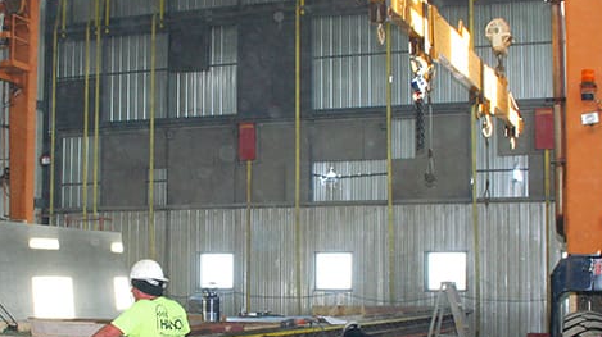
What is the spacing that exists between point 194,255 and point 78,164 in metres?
3.81

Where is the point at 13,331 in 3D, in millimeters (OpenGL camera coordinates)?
(-2966, -1682, -9526)

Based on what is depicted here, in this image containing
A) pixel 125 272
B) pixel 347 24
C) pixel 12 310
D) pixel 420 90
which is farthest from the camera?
pixel 347 24

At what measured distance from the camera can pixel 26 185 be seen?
50.5ft

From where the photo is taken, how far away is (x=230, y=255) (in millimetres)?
20850

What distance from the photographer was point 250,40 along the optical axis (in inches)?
832

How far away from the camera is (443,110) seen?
65.1ft

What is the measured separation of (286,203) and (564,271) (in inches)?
492

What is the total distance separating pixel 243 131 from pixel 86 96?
4198 millimetres

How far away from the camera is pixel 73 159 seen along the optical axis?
22.4 m

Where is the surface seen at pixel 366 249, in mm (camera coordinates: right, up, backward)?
(1370, -1707, -19967)

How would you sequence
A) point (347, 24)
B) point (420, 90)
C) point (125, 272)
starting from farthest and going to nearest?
point (347, 24) > point (125, 272) > point (420, 90)

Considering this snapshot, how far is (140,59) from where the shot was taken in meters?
22.1

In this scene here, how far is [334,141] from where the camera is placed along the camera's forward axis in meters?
20.5

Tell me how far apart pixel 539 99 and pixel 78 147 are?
1062 centimetres

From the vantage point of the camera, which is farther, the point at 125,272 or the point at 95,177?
the point at 95,177

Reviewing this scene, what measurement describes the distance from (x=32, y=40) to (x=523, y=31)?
10093mm

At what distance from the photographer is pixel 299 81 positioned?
810 inches

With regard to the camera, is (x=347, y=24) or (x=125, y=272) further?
(x=347, y=24)

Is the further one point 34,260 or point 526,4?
point 526,4

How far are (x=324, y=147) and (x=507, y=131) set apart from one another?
505 centimetres

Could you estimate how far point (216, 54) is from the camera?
847 inches

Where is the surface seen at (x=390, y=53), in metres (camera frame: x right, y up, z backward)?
(1.91, 2.47, -20.35)
